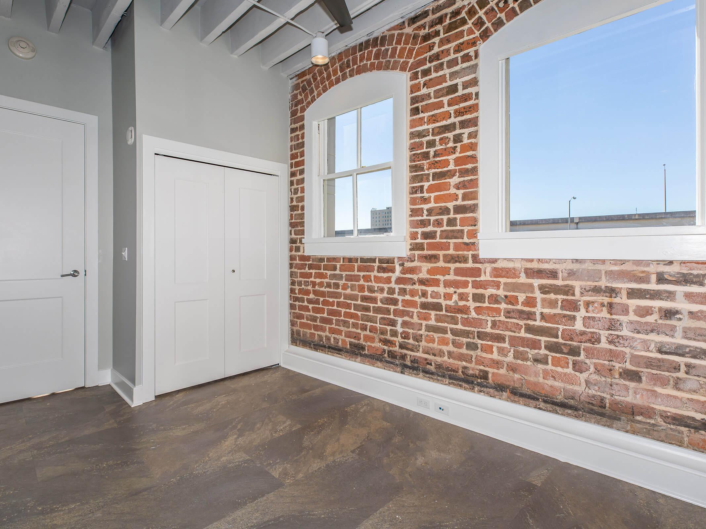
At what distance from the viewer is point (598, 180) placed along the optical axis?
230 cm

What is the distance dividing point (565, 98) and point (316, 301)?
2675mm

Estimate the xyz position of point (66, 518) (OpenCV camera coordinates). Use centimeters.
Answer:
(-135, 120, 175)

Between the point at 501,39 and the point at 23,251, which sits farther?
the point at 23,251

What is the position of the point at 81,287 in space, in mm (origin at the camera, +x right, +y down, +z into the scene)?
(-2483, 214, 3384)

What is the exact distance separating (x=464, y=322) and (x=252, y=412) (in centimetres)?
177

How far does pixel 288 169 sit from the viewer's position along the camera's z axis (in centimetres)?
416

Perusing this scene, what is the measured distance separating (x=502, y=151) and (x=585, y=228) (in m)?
0.72

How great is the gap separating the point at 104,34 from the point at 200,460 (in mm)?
3563

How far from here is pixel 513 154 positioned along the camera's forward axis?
2.60m

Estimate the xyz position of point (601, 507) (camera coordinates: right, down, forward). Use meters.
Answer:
(1.22, 1.19, 1.88)

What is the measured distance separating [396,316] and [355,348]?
1.89ft

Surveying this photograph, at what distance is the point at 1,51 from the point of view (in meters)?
2.97

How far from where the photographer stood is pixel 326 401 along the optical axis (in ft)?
10.4

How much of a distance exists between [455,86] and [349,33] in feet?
3.84

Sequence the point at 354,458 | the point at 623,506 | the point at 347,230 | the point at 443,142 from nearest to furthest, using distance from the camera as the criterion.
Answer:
the point at 623,506 < the point at 354,458 < the point at 443,142 < the point at 347,230

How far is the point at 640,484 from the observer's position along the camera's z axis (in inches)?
80.6

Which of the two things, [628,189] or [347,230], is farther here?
[347,230]

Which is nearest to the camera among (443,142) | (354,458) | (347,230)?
(354,458)

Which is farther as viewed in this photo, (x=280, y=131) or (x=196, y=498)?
(x=280, y=131)

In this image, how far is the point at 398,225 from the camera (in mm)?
3116

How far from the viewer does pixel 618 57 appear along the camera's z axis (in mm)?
2209

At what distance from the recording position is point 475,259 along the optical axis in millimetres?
2689
